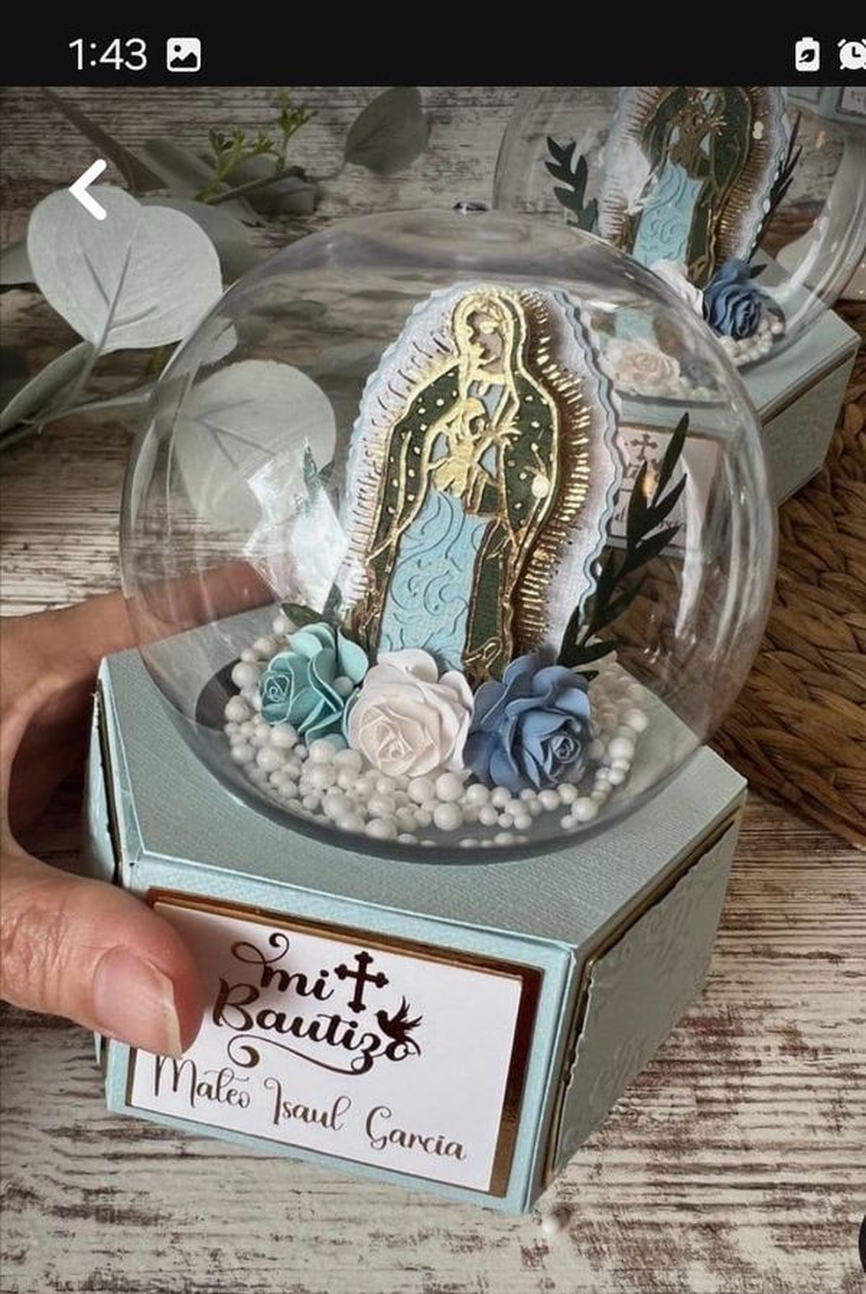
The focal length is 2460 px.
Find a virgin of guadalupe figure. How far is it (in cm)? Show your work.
Position in the image: (466, 489)
Opposite edges: (429, 648), (510, 290)
Size in pixels = √((510 - 429)² + (648 - 290)²) = 367 px
Actual size ≈ 6.3 cm
Depth = focal length · actual size / size in pixels = 2460 · 6.3 / 367 = 42.2 cm
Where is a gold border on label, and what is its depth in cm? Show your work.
Position in the image: (400, 949)
Opposite edges: (146, 898), (524, 1082)
Size in pixels = √((524 - 146)² + (1082 - 898)²) = 420 px
Actual size ≈ 7.1 cm
Depth = focal length · actual size / size in pixels = 2460 · 7.1 / 420 = 41.6 cm
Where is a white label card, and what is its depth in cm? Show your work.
Position in the image: (350, 1046)
Opposite edges: (136, 1052), (520, 1086)
Size in pixels = √((520 - 136)² + (1086 - 1052)²) = 386 px
Actual size ≈ 6.6 cm
Depth = focal length · actual size / size in pixels = 2460 · 6.6 / 386 = 42.1 cm
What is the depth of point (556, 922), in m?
0.413
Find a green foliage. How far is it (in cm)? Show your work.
Position in the image: (628, 559)
Opposite edges: (573, 668), (686, 414)
Size in pixels = √((686 - 573)² + (668 - 414)²) = 278 px
Actual size ≈ 4.9 cm
Depth = focal length · actual size / size in pixels = 2460 · 4.9 / 278 = 43.4 cm
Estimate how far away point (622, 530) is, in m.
0.431
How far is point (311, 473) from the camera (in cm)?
43.8
